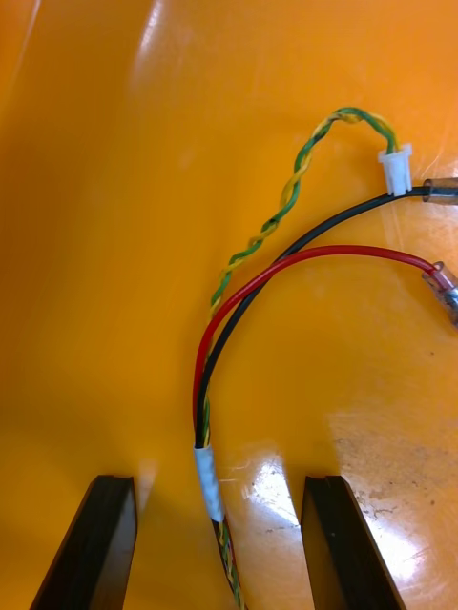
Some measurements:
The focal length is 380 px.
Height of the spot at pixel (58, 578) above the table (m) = 0.029
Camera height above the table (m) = 0.083
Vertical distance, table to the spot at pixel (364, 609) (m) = 0.034
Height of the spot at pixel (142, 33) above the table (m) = 0.000
